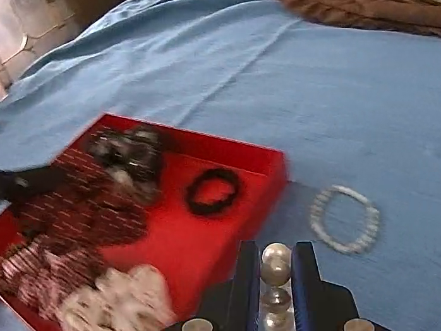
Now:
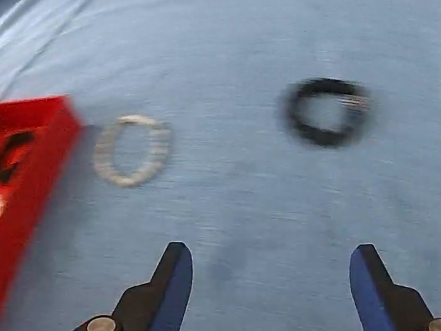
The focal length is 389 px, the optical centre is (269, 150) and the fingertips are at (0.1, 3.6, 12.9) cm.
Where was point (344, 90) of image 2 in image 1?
out of view
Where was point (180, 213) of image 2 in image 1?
[388, 286]
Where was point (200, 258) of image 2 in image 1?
[407, 327]
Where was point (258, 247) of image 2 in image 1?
out of view
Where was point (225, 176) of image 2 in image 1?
[427, 263]
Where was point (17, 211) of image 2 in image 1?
[232, 251]
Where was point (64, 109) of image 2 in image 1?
[282, 164]
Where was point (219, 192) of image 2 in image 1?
[422, 276]
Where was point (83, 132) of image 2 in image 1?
[289, 187]
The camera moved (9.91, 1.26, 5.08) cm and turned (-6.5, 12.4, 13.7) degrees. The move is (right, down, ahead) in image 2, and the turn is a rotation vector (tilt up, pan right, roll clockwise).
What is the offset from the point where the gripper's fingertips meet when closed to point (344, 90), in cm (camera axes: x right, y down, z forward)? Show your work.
Same point in image 1: out of view, so can't triangulate
Estimated depth ≈ 26.4 cm
Right of the camera ≈ 5.2 cm
Down from the camera ≈ -4.2 cm
Offset = (right, down, depth) − fingertips = (5.2, -4.2, 26.4) − (0.1, 3.6, 12.9) = (5.1, -7.8, 13.5) cm
Is that point where the fingertips would close? no
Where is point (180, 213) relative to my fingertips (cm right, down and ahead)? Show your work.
Same point in image 1: (388, 286)
Lens distortion: too large to triangulate
Estimated depth ≈ 23.0 cm
Right of the camera ≈ -5.4 cm
Down from the camera ≈ 3.8 cm
Offset = (right, down, depth) − fingertips = (-5.4, 3.8, 23.0) − (0.1, 3.6, 12.9) = (-5.5, 0.2, 10.1) cm
Is that point where the fingertips would close? no
